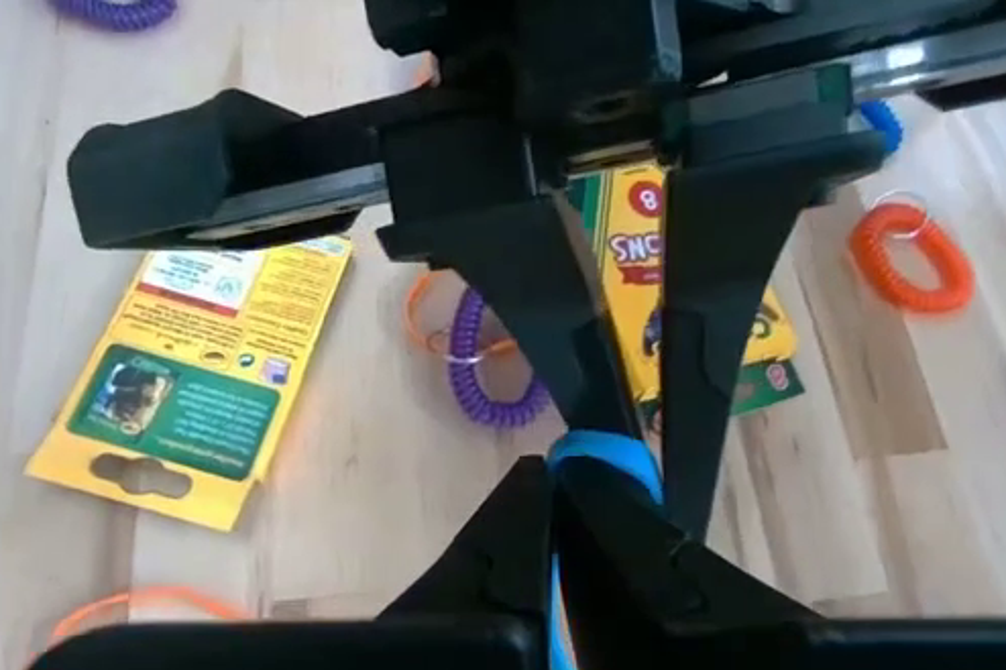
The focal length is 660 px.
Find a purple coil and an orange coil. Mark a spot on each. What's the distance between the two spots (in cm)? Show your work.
Purple coil: pixel (497, 414), depth ≈ 24.0 cm
Orange coil: pixel (897, 220), depth ≈ 29.5 cm
Difference across the image ≈ 19.7 cm
Depth difference = 29.5 - 24.0 = 5.5 cm
Total distance = √(difference across the image² + depth difference²) = √(19.7² + 5.5²) = 20.5 cm
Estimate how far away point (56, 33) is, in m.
0.284
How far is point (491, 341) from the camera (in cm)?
25.5
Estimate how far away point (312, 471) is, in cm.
23.2
